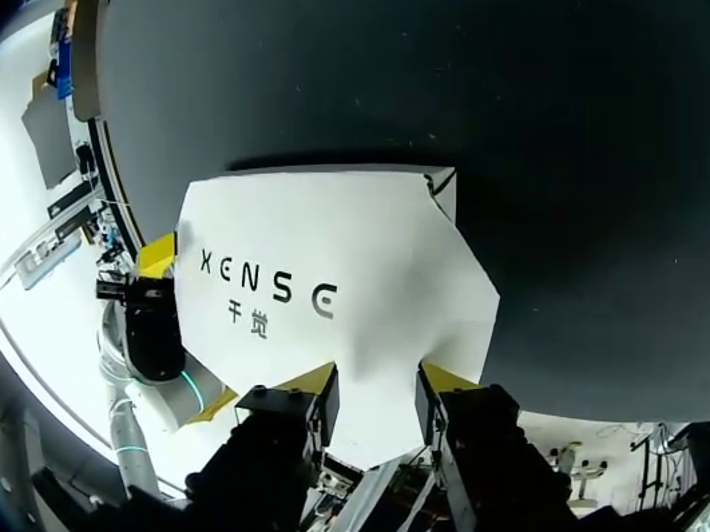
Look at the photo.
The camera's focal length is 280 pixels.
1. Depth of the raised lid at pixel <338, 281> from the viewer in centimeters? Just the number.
12.2
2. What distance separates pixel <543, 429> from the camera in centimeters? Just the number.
125.5
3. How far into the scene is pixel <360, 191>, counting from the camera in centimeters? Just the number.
11.5
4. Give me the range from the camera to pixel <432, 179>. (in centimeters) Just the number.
10.8
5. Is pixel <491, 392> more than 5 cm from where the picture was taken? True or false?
True.
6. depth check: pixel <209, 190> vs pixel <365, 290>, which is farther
pixel <209, 190>
